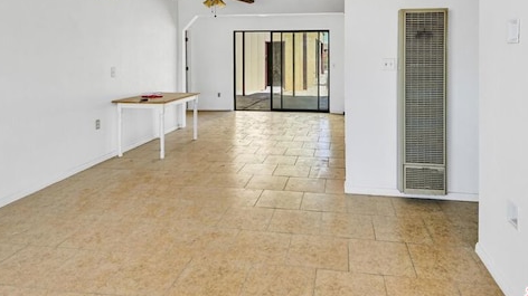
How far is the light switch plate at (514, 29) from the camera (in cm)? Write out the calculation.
Opposite edges: (513, 18), (513, 44)
Physical span ~ 11.9 cm
Span in the image = 44 - 18 = 26 px
Focal length ~ 450 px
Distance from the camera = focal length * physical span / span in the image = 450 * 11.9 / 26 = 206.0 cm
